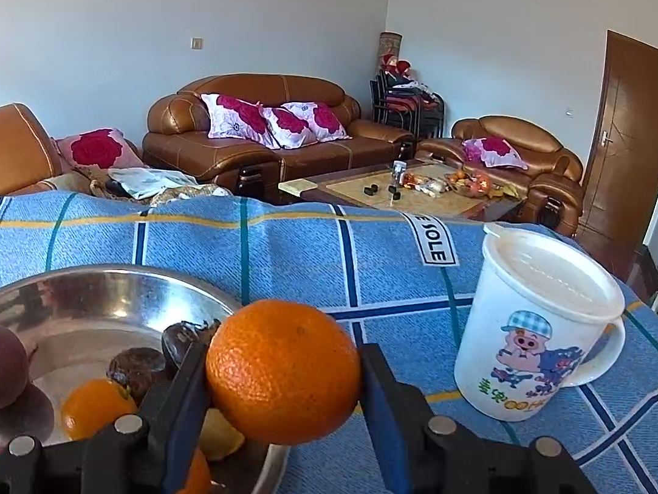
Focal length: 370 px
How broad is the pebbled orange?
Probably around 4.5 cm.
What's the z-distance of the pebbled orange from the camera?
The depth is 9.6 cm.
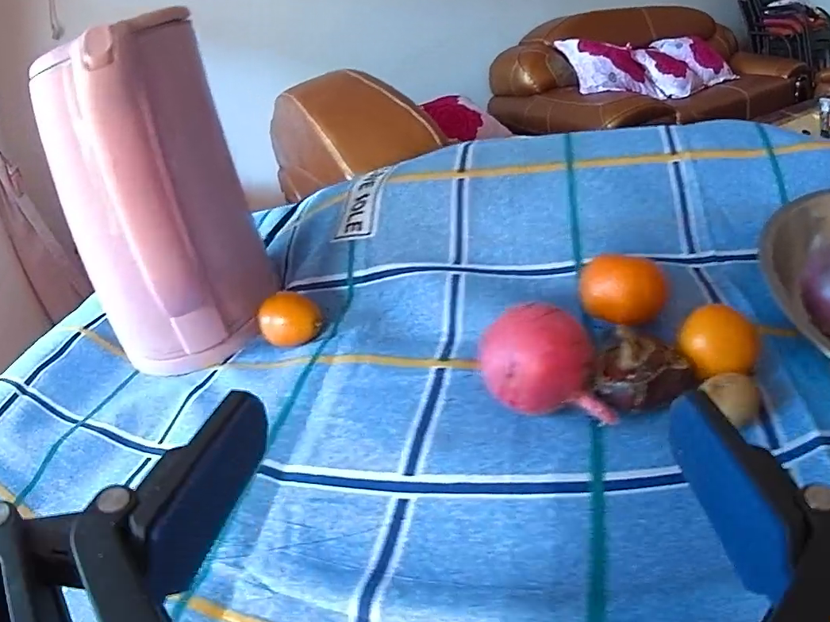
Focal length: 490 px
How broad is the red pomegranate?
Probably around 5.3 cm.
What's the z-distance of the pink jug from the camera?
The depth is 19.3 cm.
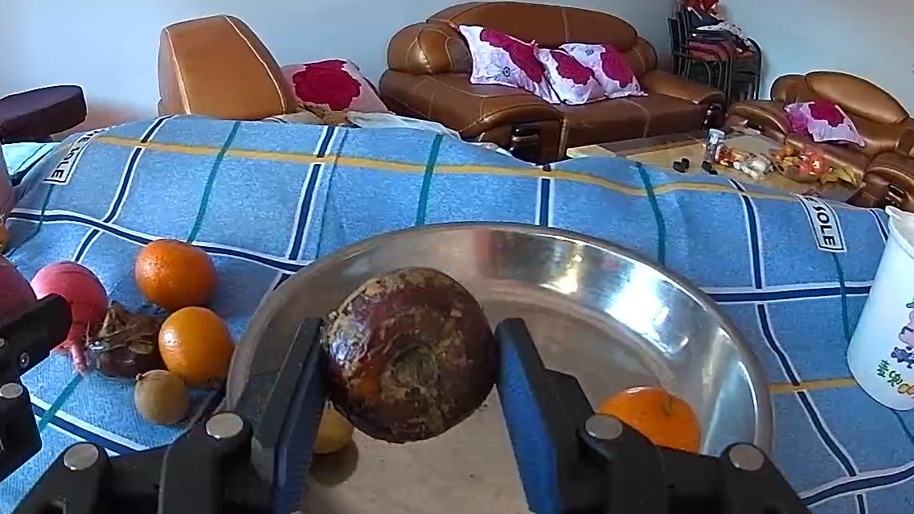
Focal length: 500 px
How broad is the dark brown round fruit located at (408, 355)?
Probably around 3.7 cm.
What's the z-distance of the dark brown round fruit located at (408, 355) from the camera?
The depth is 10.0 cm.
